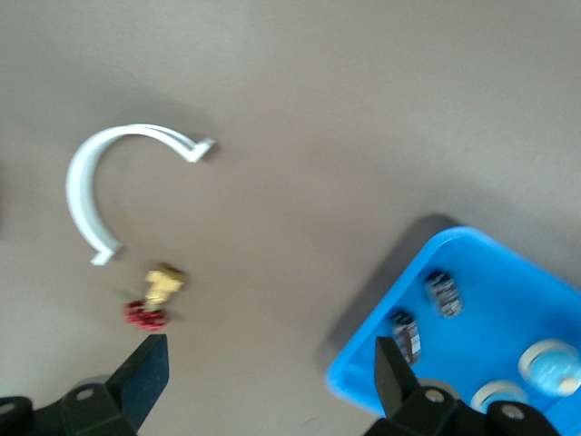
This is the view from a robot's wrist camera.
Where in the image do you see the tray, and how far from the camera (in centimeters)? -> (494, 300), 42.2 cm
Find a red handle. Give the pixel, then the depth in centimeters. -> (157, 296), 40.9 cm
